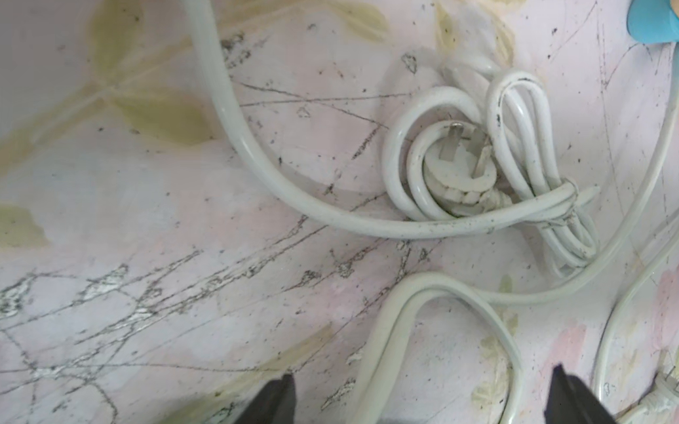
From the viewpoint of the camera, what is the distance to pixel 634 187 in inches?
12.64

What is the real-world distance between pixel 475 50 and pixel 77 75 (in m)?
0.158

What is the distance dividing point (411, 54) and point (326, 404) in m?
0.155

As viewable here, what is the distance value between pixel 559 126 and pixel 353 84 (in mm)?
149

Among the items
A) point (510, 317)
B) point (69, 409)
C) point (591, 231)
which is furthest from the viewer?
point (510, 317)

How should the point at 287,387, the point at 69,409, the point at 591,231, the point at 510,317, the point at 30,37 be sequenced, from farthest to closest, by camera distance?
1. the point at 510,317
2. the point at 591,231
3. the point at 69,409
4. the point at 30,37
5. the point at 287,387

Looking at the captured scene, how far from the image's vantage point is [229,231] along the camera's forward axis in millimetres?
173

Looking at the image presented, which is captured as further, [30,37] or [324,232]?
[324,232]

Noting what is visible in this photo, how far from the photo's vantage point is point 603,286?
333mm

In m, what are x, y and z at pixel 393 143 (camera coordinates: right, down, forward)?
(0.022, -0.026, 0.176)

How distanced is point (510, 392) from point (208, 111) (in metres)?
0.255

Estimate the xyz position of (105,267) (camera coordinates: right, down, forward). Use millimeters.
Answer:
(-71, 15, 158)

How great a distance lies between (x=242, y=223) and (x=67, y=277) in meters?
0.052

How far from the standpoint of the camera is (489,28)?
20.3cm

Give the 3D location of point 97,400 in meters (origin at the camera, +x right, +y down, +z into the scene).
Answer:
(-0.076, 0.056, 0.170)

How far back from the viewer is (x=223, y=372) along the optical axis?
0.621 feet

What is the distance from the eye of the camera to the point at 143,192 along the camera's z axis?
15.6 centimetres

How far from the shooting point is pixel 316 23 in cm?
16.3

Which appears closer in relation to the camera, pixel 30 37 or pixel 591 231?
pixel 30 37

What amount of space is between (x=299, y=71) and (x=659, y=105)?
1.009ft

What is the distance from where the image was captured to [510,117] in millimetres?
191

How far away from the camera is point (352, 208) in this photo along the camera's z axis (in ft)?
0.644

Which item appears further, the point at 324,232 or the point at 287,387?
the point at 324,232
